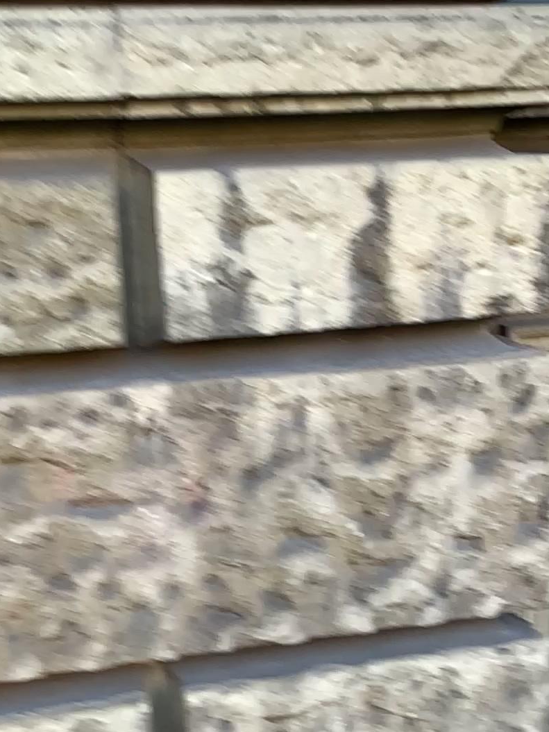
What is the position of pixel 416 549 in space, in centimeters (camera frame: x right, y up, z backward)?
(23, -30, -181)

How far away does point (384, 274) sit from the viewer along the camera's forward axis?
5.66 feet

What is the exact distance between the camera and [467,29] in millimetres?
1679

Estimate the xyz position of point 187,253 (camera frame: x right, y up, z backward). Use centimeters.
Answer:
(-13, 17, -165)

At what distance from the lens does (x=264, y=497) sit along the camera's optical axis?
1734 mm

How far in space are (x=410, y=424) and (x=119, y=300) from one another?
50 cm

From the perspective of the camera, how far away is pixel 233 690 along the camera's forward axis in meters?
1.78

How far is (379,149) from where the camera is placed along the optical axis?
1.73 metres

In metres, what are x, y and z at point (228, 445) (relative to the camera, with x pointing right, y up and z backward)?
(-0.07, -0.12, -1.70)

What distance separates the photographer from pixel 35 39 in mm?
1526

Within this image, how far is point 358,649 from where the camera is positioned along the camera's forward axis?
6.03 ft

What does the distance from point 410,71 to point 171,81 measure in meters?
0.36

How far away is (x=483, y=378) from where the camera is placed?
1.78 meters

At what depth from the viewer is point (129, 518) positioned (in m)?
1.68
